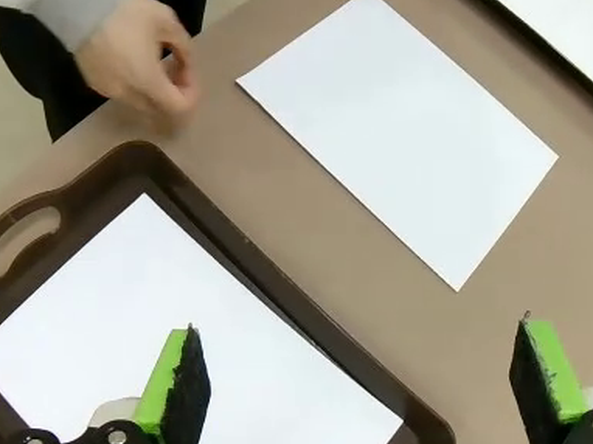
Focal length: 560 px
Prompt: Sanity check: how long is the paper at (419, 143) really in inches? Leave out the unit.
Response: 11.4

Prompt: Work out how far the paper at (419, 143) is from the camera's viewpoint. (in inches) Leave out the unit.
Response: 22.3

